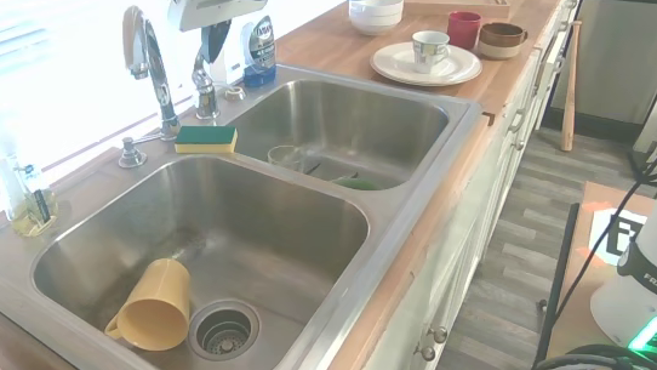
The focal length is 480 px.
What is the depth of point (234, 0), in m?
0.803
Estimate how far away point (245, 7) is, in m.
0.837
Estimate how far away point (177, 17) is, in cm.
74.4
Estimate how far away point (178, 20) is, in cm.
74.5
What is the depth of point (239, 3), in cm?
81.7
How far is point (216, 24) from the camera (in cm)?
82.5
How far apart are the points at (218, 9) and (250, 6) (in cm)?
7.5
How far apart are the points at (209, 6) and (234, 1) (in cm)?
5.5
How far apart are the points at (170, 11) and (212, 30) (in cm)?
9.6
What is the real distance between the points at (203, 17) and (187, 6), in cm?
4.6
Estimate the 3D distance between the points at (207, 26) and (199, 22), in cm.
4.0
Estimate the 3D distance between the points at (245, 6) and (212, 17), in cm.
7.2
